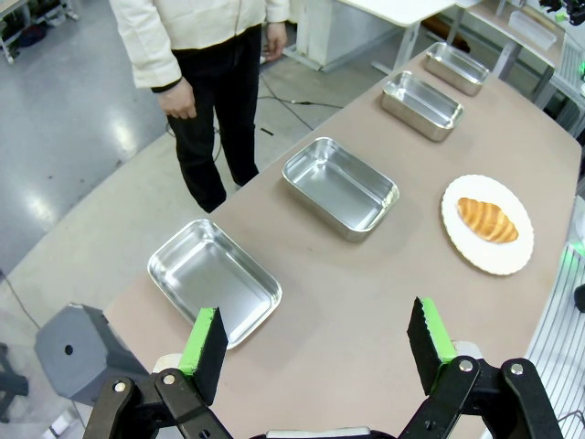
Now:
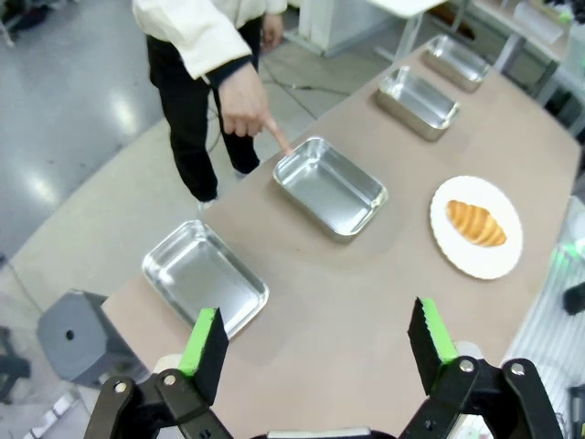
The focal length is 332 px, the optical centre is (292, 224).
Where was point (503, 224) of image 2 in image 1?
[514, 220]
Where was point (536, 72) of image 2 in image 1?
[531, 81]
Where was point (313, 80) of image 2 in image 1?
[311, 95]
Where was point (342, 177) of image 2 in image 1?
[351, 177]
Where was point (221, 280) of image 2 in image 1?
[231, 282]
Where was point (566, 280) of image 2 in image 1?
[576, 278]
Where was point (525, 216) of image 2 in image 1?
[533, 212]
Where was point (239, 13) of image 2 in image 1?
[239, 19]
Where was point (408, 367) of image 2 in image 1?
hidden
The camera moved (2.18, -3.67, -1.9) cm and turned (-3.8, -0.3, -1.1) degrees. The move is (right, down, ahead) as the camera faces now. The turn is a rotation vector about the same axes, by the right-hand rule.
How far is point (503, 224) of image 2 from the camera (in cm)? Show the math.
In image 1: (514, 220)
Lens distortion: too large to triangulate
Estimated depth ≈ 59.8 cm
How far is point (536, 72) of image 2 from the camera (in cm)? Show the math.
In image 1: (531, 81)
Lens distortion: too large to triangulate
Estimated depth ≈ 244.8 cm
